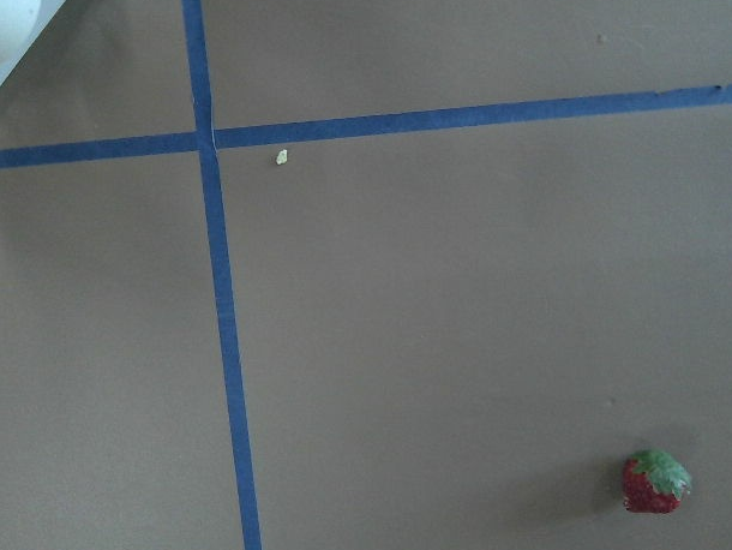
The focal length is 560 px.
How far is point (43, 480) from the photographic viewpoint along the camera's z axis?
1.023 ft

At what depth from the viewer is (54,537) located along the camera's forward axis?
316 millimetres

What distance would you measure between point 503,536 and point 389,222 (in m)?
0.188

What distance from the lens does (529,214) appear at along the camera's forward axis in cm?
29.3

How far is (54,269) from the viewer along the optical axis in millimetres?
298

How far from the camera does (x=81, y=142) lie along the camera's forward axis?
29.0 centimetres

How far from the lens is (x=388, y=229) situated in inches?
11.60

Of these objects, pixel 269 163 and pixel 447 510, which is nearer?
pixel 269 163

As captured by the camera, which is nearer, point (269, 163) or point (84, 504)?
point (269, 163)

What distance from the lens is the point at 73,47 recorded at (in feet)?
0.935

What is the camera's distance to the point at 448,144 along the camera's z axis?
0.289 metres

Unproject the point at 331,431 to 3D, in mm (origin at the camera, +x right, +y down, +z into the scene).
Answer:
(-19, 87, 308)

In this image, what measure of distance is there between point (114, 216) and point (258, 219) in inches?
2.99

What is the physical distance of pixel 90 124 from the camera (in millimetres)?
289

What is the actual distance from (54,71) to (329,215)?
0.159 metres

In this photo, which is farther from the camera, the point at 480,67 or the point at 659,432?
the point at 659,432

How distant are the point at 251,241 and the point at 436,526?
18.9cm

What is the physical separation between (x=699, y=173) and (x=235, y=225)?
243 millimetres

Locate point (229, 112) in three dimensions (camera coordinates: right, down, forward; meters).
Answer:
(-0.070, -0.084, 0.288)

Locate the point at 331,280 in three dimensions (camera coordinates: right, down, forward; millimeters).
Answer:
(-18, 3, 298)

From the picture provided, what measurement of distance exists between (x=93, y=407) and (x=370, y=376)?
15.4 centimetres
